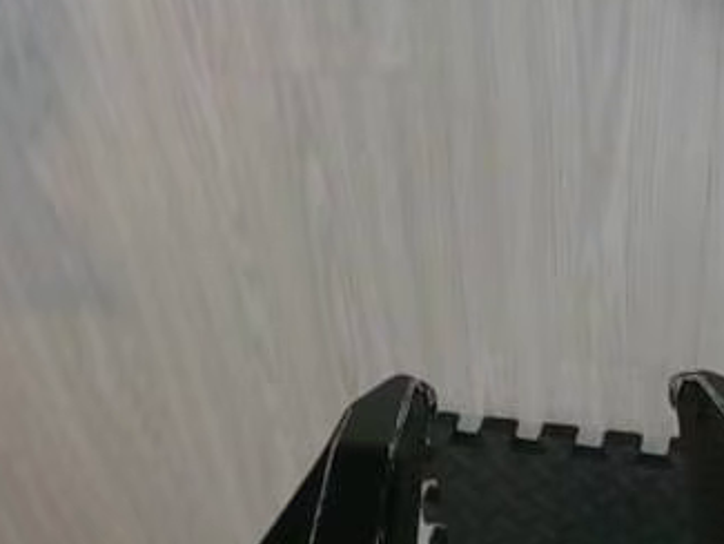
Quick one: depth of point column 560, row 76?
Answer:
57.8 centimetres
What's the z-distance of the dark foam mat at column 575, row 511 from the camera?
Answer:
75.6 centimetres
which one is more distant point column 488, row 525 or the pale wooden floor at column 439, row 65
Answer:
point column 488, row 525
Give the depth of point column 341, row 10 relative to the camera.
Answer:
61.9 centimetres
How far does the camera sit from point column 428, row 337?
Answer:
73.1 centimetres
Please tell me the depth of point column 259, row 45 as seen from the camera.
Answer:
65.8 centimetres
